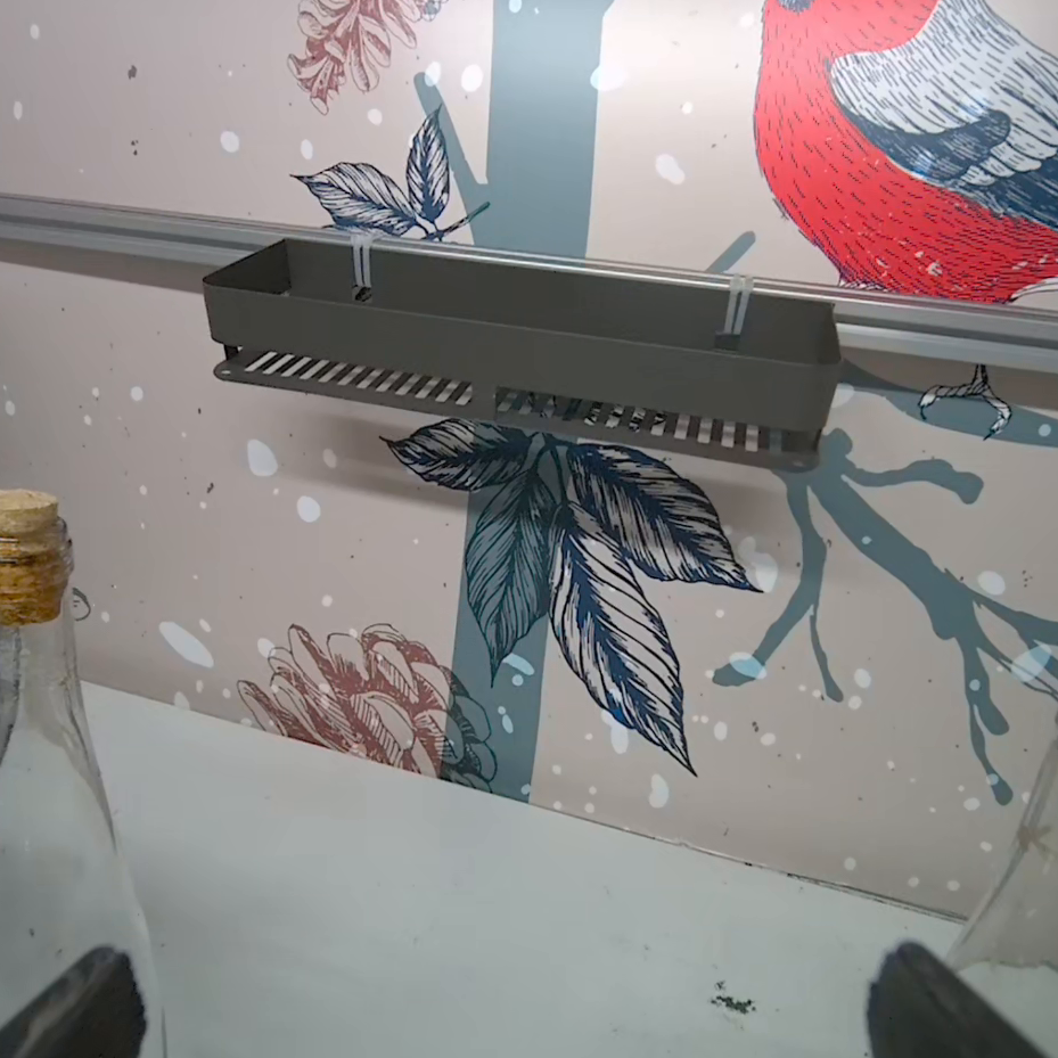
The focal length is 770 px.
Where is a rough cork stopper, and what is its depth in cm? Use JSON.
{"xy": [15, 542], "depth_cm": 22.7}
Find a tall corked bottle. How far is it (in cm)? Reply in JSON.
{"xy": [46, 884], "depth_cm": 25.5}
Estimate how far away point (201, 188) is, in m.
0.653
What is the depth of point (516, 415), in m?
0.479
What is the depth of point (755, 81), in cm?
53.5
